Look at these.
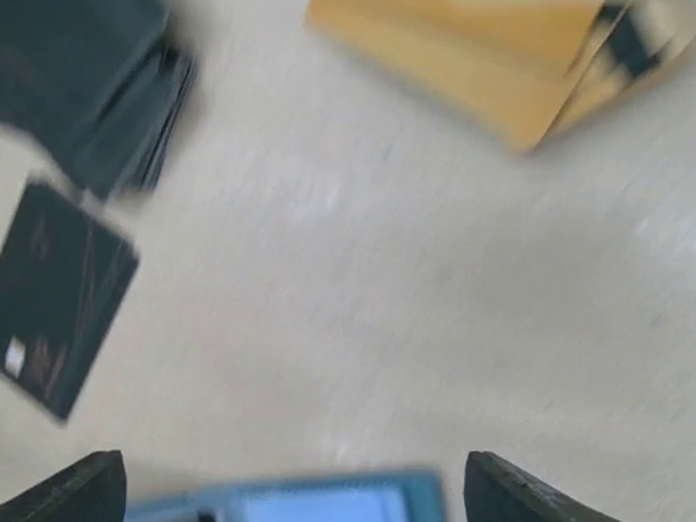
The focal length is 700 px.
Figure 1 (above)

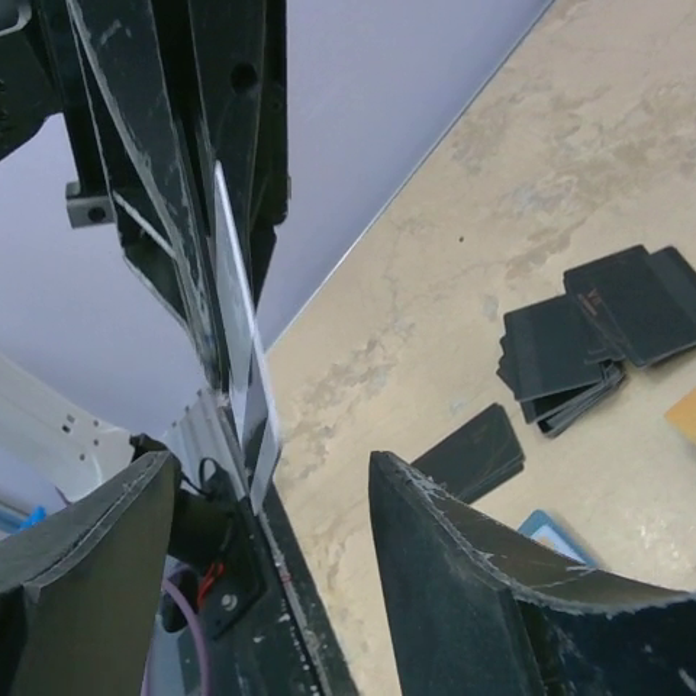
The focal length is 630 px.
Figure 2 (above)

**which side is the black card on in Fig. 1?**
left

